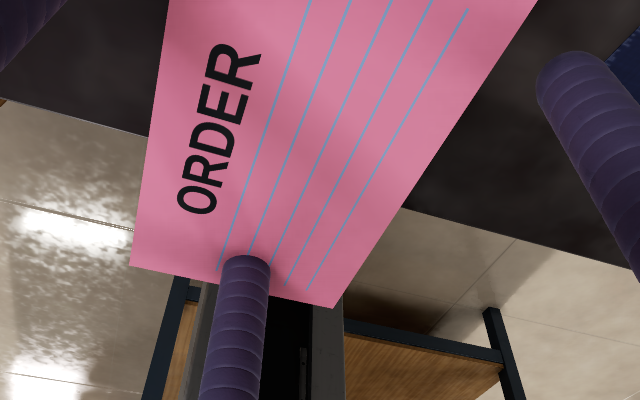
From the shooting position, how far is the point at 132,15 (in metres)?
0.21

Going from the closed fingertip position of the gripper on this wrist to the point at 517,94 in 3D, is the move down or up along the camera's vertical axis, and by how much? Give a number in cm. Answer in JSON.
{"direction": "up", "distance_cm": 2.4}

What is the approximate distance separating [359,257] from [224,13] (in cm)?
9.2

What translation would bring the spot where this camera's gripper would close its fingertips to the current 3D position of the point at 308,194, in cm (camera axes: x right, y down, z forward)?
(0.0, 2.4, 1.2)

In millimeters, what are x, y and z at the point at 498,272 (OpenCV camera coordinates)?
(633, 257, 1775)

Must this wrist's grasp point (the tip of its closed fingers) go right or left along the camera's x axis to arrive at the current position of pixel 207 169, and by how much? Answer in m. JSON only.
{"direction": "left", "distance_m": 0.029}

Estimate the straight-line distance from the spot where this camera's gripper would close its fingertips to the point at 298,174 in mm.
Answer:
20

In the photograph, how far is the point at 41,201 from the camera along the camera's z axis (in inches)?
60.87

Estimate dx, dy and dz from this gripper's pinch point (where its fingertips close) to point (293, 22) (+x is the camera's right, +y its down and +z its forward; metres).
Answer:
(-0.003, -0.014, -0.025)

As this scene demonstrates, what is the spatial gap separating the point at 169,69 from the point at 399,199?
0.07 m

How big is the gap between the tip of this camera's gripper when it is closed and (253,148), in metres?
0.02

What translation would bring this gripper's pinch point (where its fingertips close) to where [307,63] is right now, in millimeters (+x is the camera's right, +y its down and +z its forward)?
(0, -7, -18)

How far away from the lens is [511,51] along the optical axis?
8.78 inches

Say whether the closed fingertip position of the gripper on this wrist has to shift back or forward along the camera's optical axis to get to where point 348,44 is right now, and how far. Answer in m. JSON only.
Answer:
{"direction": "back", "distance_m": 0.021}

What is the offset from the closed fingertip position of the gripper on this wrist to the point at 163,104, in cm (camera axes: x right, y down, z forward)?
(-3.7, 0.1, -1.0)

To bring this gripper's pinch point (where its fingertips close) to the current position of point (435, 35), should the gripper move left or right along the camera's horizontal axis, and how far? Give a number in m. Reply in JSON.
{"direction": "right", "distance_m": 0.030}

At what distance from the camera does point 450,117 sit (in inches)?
5.16

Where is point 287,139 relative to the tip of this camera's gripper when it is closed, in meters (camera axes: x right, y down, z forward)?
(-0.006, 0.009, -0.002)

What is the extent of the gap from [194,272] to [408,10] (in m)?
0.11

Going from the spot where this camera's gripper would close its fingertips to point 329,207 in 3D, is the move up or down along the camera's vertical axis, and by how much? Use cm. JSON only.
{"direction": "down", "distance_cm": 2.8}
